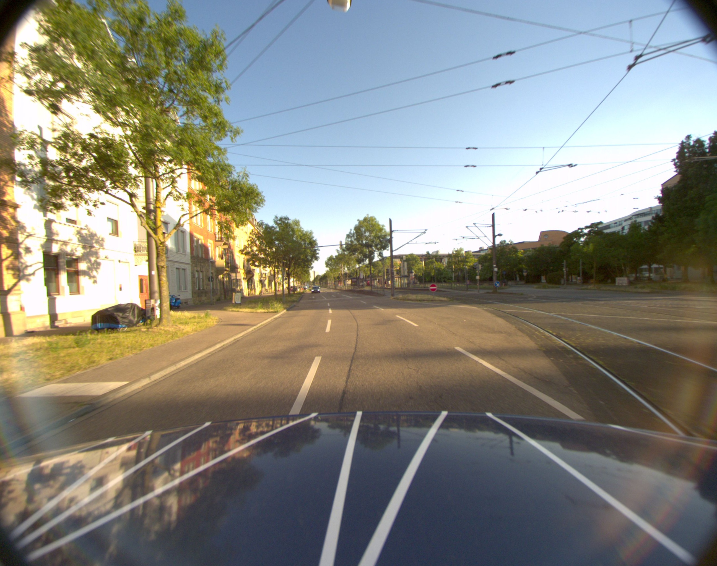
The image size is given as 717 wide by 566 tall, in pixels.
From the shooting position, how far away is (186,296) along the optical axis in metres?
23.8

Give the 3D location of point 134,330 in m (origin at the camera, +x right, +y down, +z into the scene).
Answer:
(-9.31, 1.82, 10.37)

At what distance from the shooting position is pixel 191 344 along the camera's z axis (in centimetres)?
765

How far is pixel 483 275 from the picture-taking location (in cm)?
6054

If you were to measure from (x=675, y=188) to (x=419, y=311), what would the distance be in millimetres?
33761

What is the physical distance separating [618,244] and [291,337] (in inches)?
1785

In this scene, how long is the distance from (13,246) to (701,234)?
41.3 metres

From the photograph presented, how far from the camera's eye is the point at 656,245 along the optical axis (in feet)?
97.0

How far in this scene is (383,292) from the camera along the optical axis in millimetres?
29307

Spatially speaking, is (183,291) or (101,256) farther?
(183,291)

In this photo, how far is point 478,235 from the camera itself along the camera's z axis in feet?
83.4

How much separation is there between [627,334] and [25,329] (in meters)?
20.6

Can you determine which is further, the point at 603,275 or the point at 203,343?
the point at 603,275

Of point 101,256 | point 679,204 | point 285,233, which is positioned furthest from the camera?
point 679,204

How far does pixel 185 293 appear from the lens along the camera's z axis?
2373cm

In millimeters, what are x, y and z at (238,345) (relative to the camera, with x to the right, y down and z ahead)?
(-3817, 1859, 7894)

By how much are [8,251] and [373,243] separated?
97.0ft

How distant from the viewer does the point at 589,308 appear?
11.1 meters

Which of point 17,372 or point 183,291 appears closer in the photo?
point 17,372

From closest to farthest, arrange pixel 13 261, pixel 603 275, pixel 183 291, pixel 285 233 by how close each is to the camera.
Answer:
pixel 13 261 → pixel 285 233 → pixel 183 291 → pixel 603 275

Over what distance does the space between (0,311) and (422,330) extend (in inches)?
614

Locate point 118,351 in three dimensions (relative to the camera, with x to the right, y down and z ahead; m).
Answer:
(-6.53, 1.78, 6.82)

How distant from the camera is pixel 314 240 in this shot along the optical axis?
35.8 metres
